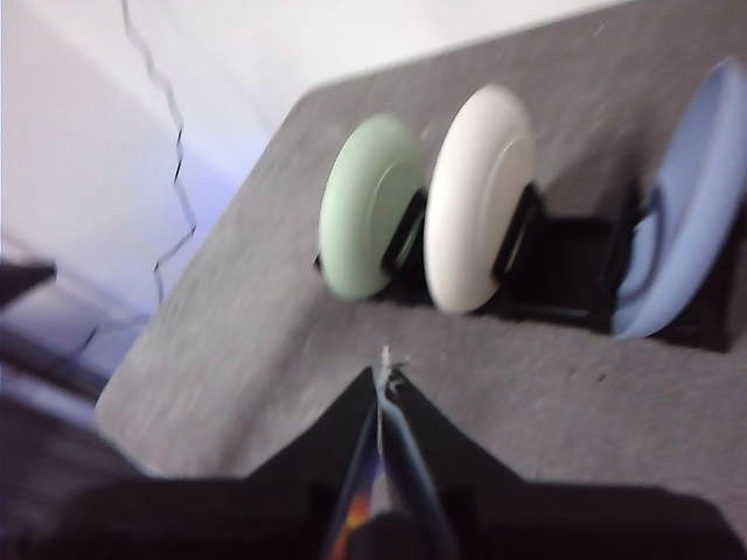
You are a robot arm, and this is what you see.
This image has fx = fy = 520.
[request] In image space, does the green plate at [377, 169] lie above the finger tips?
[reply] Yes.
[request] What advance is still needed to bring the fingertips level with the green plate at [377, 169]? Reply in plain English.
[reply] 39.1 centimetres or so.
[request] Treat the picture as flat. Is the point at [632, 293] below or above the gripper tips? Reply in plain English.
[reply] In the picture, the point at [632, 293] is above the gripper tips.
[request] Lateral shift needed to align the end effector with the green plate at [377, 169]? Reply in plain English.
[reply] 0.4 centimetres left, roughly.
